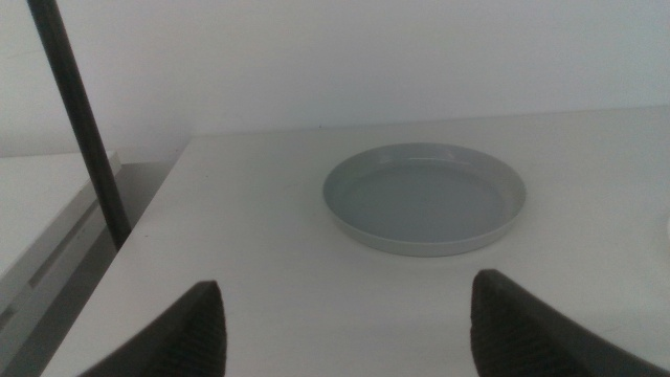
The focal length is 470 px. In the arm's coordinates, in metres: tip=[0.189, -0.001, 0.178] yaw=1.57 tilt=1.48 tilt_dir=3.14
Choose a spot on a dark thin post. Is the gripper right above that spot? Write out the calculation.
Dark thin post: pixel (85, 125)
Spot straight below the gripper: below the picture
Error right in the picture ~ -0.213 m
Error up in the picture ~ 0.291 m
Picture right, in the arm's axes = (cos(yaw), sin(yaw)) = (cos(1.57), sin(1.57)) = (0.001, 1.000)
Picture up, in the arm's axes = (-sin(yaw), cos(yaw)) = (-1.000, 0.001)
Move = error right * picture right + error up * picture up = -0.213 * (0.001, 1.000) + 0.291 * (-1.000, 0.001) = (-0.291, -0.213) m
New position = tip + move = (0.189, -0.001) + (-0.291, -0.213) = (-0.102, -0.214) m
Distance to move = sqrt((-0.291)**2 + (-0.213)**2) = 0.361 m
Lined up (within 0.02 m)? 0.361 >= 0.02, so no
